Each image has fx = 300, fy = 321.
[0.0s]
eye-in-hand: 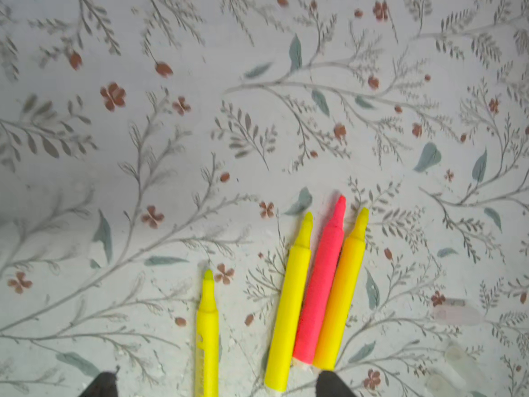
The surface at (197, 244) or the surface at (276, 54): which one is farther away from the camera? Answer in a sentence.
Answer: The surface at (276, 54) is further.
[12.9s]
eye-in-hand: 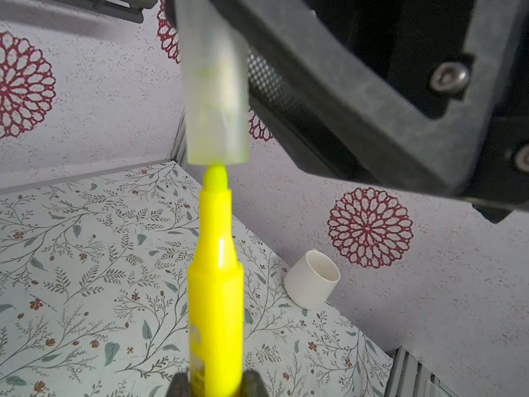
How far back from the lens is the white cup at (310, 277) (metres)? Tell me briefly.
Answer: Depth: 0.628 m.
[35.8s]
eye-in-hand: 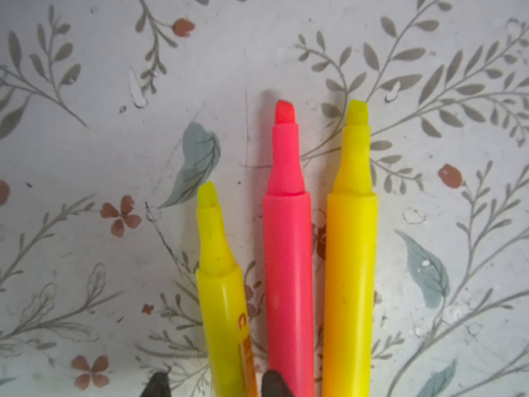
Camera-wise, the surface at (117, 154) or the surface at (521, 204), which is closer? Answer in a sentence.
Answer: I'd say the surface at (117, 154).
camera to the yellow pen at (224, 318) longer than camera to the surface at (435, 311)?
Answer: No.
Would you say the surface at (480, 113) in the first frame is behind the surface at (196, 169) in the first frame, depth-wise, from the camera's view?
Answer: Yes.
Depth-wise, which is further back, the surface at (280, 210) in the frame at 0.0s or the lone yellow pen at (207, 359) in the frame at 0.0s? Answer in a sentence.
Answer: My answer is the surface at (280, 210) in the frame at 0.0s.
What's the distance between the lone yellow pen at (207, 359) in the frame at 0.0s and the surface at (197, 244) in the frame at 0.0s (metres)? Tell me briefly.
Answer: Somewhere around 0.071 m.
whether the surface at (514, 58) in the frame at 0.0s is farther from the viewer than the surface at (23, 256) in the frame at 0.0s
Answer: Yes.
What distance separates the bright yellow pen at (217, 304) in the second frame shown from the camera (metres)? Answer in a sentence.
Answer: Its depth is about 0.074 m.
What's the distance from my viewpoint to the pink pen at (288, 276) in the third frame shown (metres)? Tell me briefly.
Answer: Somewhere near 0.098 m.
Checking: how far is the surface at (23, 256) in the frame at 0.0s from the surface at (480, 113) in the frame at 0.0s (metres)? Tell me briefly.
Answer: Somewhere around 0.395 m.
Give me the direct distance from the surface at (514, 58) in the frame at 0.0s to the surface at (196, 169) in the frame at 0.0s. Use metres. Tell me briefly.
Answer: roughly 0.339 m
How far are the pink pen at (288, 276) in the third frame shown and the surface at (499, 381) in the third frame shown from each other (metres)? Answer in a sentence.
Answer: That's roughly 0.101 m.
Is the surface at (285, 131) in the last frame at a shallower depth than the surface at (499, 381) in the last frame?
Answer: Yes.
